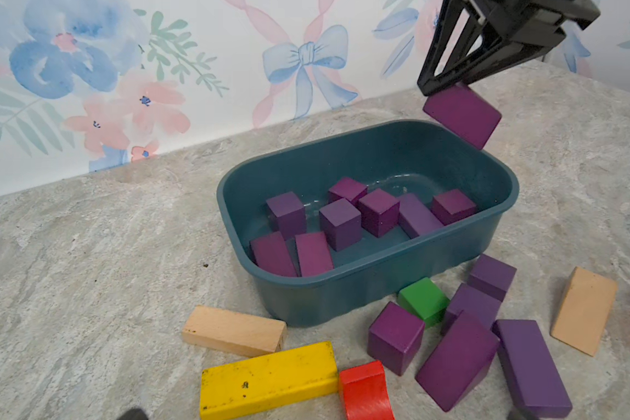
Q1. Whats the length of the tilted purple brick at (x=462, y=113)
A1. The longest visible dimension of the tilted purple brick at (x=462, y=113) is 53mm.

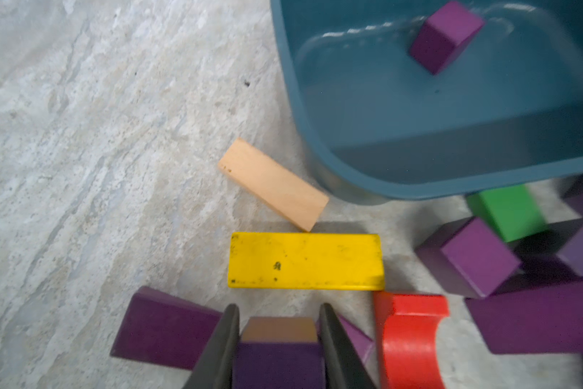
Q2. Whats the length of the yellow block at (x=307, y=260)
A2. The longest visible dimension of the yellow block at (x=307, y=260) is 88mm.

